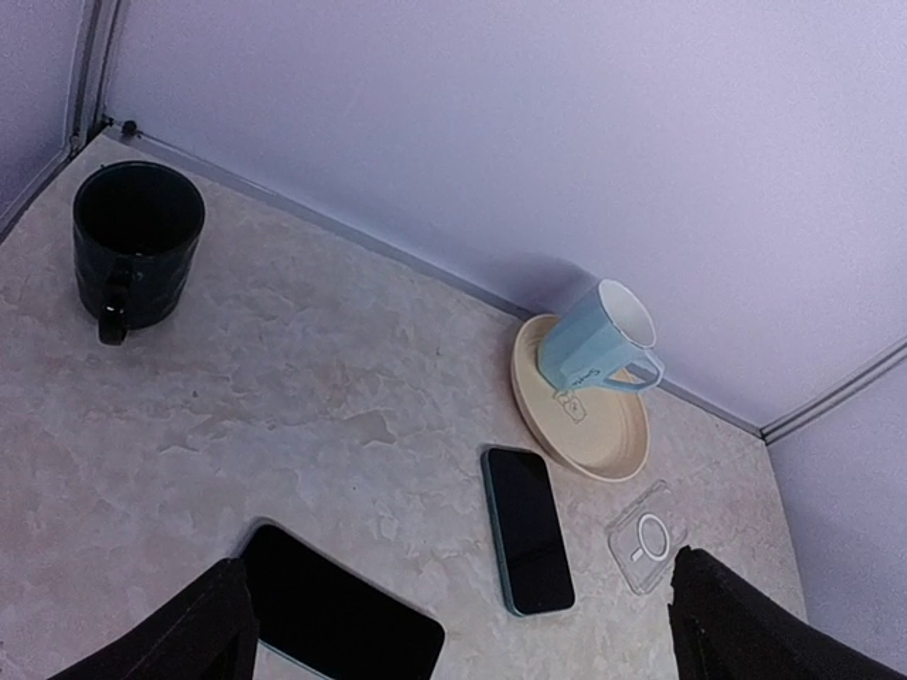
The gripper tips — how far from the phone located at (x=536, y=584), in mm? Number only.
313
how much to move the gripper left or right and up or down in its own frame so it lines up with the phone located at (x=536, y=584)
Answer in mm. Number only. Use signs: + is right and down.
[65, 248]
